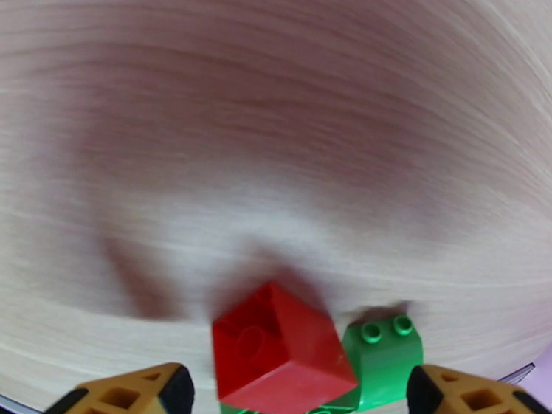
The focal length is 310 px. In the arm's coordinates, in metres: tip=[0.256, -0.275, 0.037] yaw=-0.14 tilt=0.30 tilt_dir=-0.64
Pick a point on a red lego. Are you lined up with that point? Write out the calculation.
Red lego: at (281, 360)
Spot straight below the gripper: (305, 383)
Offset right in the image ~ -0.007 m
Offset up in the image ~ 0.016 m
Image right, in the arm's axes = (cos(yaw), sin(yaw)) = (cos(-0.14), sin(-0.14)) = (0.990, -0.140)
Image up, in the arm's axes = (-sin(yaw), cos(yaw)) = (0.140, 0.990)
Move = offset right * image right + offset up * image up = -0.007 * (0.990, -0.140) + 0.016 * (0.140, 0.990) = (-0.005, 0.017) m
Target = tip + move = (0.256, -0.275) + (-0.005, 0.017) = (0.251, -0.258) m
Length of the move = sqrt((-0.005)**2 + 0.017**2) = 0.018 m
Lined up (within 0.02 m)? 0.018 < 0.02, so yes
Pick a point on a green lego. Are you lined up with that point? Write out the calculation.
Green lego: at (384, 347)
Spot straight below the gripper: (305, 383)
Offset right in the image ~ 0.040 m
Offset up in the image ~ -0.019 m, after correcting for the viewing angle (in raw pixels, the point is above the landing spot)
Image right, in the arm's axes = (cos(yaw), sin(yaw)) = (cos(-0.14), sin(-0.14)) = (0.990, -0.140)
Image up, in the arm's axes = (-sin(yaw), cos(yaw)) = (0.140, 0.990)
Move = offset right * image right + offset up * image up = 0.040 * (0.990, -0.140) + (-0.019) * (0.140, 0.990) = (0.037, -0.024) m
Target = tip + move = (0.256, -0.275) + (0.037, -0.024) = (0.293, -0.299) m
Length of the move = sqrt(0.037**2 + (-0.024)**2) = 0.044 m
Lined up (within 0.02 m)? 0.044 >= 0.02, so no
